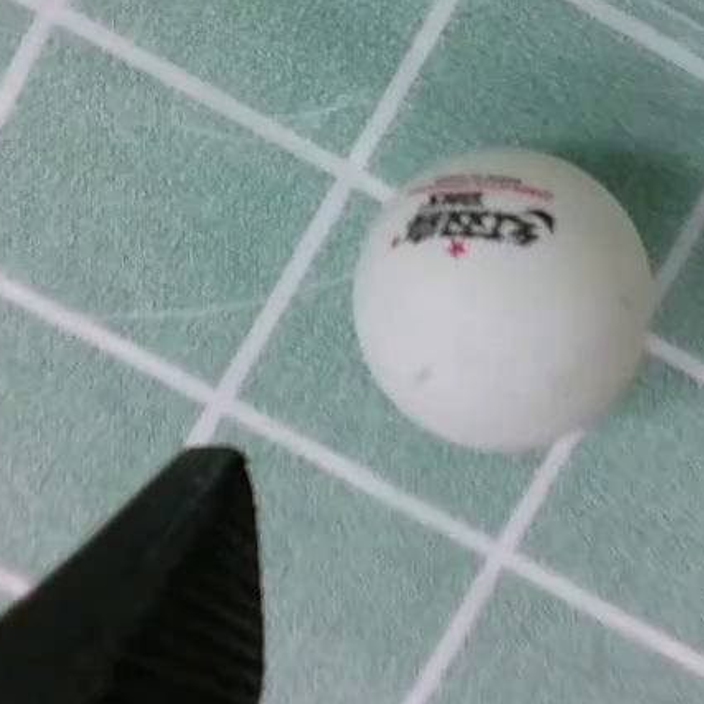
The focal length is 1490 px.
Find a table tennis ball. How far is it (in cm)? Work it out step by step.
Position in the image: (506, 292)
Endpoints: (368, 367), (637, 232)
Span in pixels = sqrt((637 - 368)^2 + (367 - 232)^2) = 301 px
Actual span ≈ 3.9 cm
Distance = focal length * actual span / span in pixels = 1490 * 3.9 / 301 = 19.3 cm
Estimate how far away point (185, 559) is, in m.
0.096
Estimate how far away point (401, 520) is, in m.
0.229
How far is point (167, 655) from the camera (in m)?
0.093
